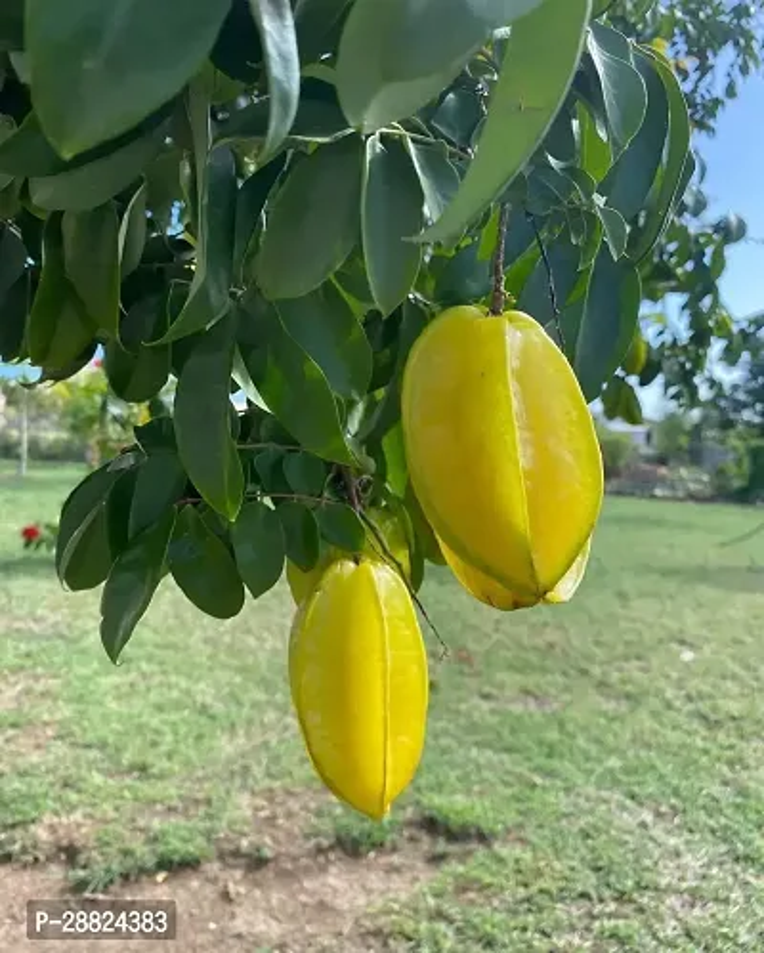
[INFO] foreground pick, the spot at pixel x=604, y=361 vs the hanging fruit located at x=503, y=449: the hanging fruit located at x=503, y=449
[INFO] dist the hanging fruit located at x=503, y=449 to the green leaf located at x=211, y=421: 12.6 centimetres
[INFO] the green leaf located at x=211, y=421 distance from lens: 64.4 centimetres
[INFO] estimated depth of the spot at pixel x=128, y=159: 59.2 centimetres
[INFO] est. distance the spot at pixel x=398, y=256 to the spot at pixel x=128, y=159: 10.7 centimetres
